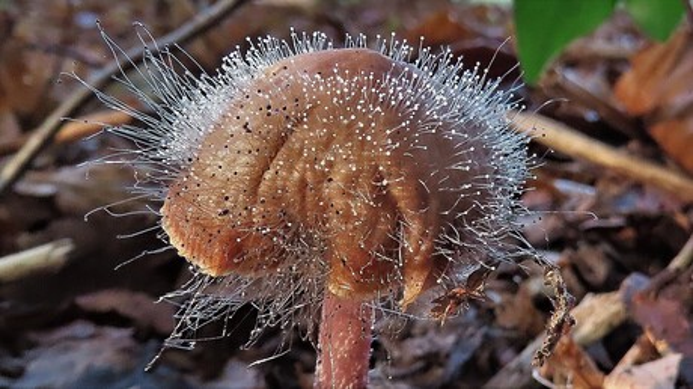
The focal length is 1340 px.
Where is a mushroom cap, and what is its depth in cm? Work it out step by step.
Pixel: (330, 178)
Endpoints: (164, 202), (493, 154)
Size in pixels = √((493 − 164)² + (202 − 154)²) = 332 px
True size ≈ 3.8 cm
Distance from the camera = focal length × true size ÷ size in pixels = 1340 × 3.8 ÷ 332 = 15.3 cm
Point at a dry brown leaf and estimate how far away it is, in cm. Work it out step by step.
Pixel: (131, 308)
Endpoints: (77, 297), (172, 318)
Size in pixels = √((172 − 77)² + (318 − 297)²) = 97 px
True size ≈ 1.5 cm
Distance from the camera = focal length × true size ÷ size in pixels = 1340 × 1.5 ÷ 97 = 20.7 cm
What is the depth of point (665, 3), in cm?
15.0
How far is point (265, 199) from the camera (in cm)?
15.4
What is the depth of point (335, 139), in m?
0.154
